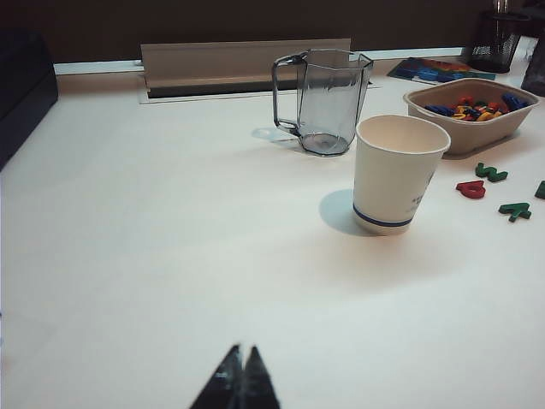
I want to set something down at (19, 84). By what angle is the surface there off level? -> About 89 degrees.
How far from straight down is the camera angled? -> About 55 degrees.
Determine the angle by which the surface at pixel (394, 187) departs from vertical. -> About 7 degrees.
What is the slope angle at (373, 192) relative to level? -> About 83 degrees.
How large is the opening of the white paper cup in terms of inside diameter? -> About 6.8 cm.
